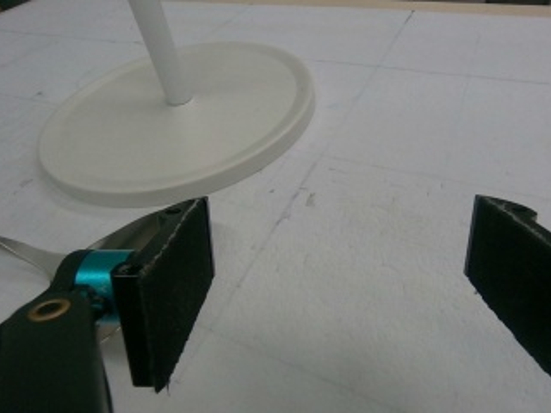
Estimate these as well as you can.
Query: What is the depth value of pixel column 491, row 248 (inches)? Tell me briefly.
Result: The camera is separated from pixel column 491, row 248 by 3.5 inches.
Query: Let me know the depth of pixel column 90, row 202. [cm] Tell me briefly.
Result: Pixel column 90, row 202 has a depth from the camera of 23.7 centimetres.
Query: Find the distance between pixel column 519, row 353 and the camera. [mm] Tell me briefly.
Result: Pixel column 519, row 353 is at a depth of 135 millimetres.
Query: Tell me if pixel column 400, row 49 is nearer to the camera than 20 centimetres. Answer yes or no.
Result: no
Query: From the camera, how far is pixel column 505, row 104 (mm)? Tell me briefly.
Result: The camera is separated from pixel column 505, row 104 by 247 millimetres.
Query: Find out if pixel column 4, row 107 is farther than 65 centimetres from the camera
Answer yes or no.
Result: no
